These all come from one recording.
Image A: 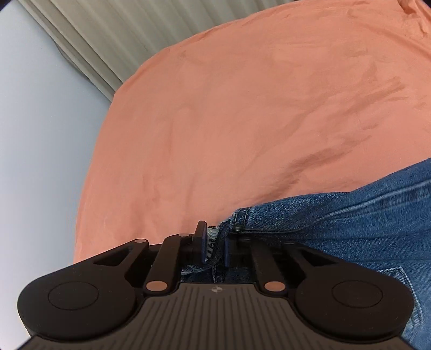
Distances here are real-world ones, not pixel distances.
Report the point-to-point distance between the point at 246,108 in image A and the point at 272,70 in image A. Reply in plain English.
Roughly 8.4 cm in a straight line.
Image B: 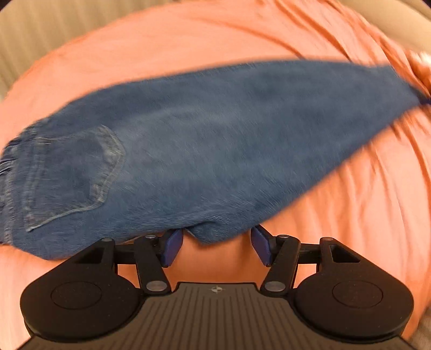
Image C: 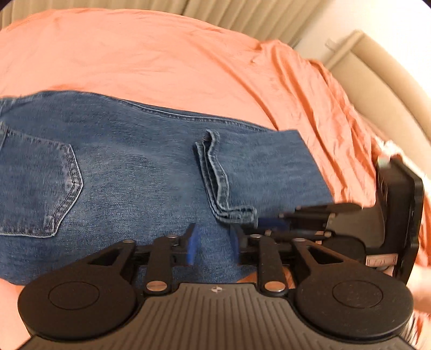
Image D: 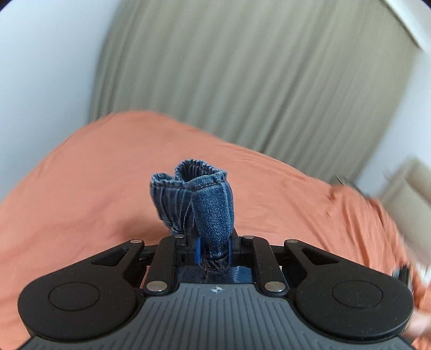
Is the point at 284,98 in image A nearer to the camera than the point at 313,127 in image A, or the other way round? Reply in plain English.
Closer: the point at 313,127 in image A
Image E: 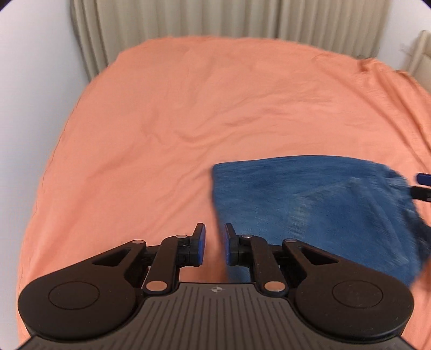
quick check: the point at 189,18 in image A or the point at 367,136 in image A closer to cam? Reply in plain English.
The closer one is the point at 367,136 in image A.
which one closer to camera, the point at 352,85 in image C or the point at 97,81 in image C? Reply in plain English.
The point at 97,81 in image C, I think.
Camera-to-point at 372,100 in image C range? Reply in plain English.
The camera is 107.0 cm from the point at 372,100 in image C.
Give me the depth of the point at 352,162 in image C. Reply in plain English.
51.8 cm or so.
